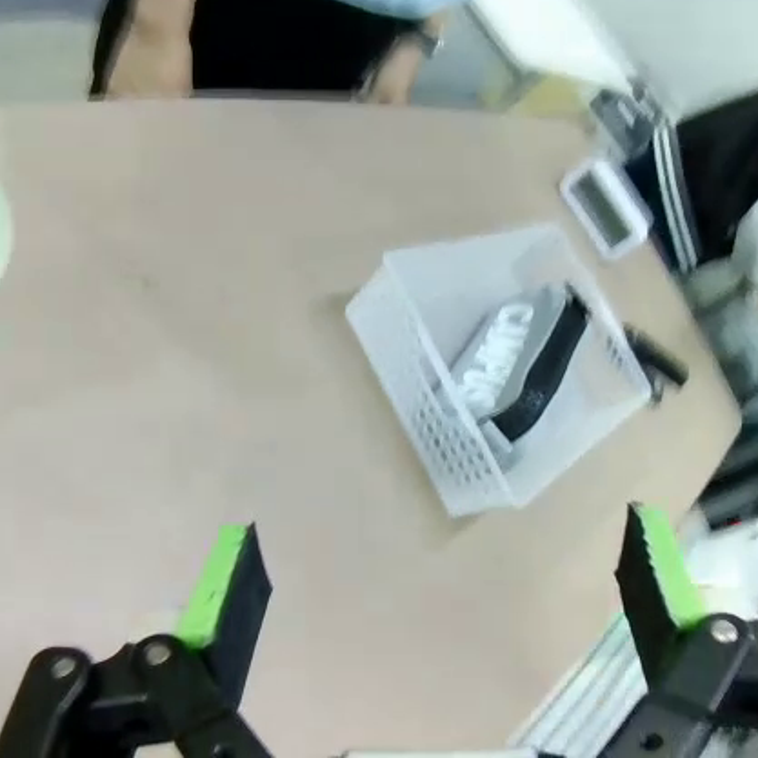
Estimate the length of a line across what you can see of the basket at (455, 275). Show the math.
Real span ~ 21.8 cm
Edge pixels: (441, 243), (562, 471)
Span in the image = sqrt((562 - 441)**2 + (471 - 243)**2) = 258 px
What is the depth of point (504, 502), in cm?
47.9
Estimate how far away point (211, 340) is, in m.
0.45
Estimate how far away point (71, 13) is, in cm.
153.2
